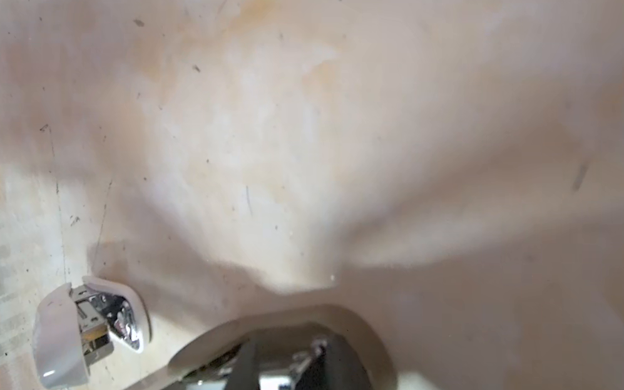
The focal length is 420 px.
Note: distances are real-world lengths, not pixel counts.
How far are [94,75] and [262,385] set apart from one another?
13.2 centimetres

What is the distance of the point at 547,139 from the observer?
0.225ft

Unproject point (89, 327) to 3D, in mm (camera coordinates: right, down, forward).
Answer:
(-92, 50, 178)

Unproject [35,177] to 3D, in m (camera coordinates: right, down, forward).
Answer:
(-0.170, -0.011, 0.250)

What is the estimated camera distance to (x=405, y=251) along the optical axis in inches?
3.66

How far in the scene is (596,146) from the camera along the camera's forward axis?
0.213ft

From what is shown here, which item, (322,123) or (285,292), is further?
(285,292)

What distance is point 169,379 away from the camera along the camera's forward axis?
126 mm

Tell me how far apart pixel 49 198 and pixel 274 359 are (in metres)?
0.200

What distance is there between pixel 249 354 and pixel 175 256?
7.8 cm

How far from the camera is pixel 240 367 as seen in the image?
8.8 cm

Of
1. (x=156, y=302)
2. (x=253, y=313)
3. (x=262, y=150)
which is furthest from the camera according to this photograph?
(x=156, y=302)

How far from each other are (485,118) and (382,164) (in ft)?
0.076

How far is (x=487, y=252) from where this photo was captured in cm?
8.2

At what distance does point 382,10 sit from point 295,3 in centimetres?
2.2

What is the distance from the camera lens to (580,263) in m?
0.072

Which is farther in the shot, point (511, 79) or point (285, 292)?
point (285, 292)

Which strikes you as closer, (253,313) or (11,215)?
(253,313)

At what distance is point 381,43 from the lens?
3.16 inches

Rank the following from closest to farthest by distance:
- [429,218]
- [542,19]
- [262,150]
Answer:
1. [542,19]
2. [429,218]
3. [262,150]

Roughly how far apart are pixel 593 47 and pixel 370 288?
6.4 centimetres

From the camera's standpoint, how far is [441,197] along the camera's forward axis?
84 millimetres

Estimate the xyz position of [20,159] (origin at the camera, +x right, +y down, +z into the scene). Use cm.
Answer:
(-19.1, -2.2, 26.5)
